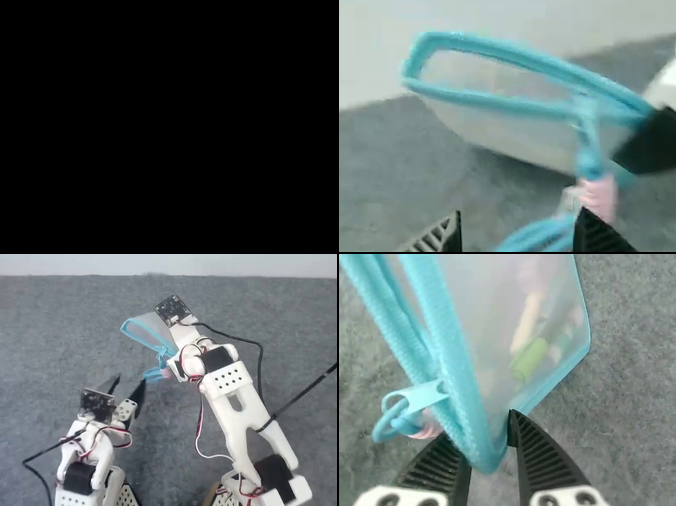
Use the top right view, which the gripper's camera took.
The nearer to the camera, of point <375, 46> and point <648, 178>, is point <648, 178>.
From point <648, 178> to point <643, 42> it is 0.233 meters.
Point <386, 139> appears at a camera distance of 0.377 meters.
Point <621, 0> and point <498, 24> are 0.148 meters apart.
Measured in 3D, the distance from point <522, 35> to point <375, 46> is 0.166 meters.
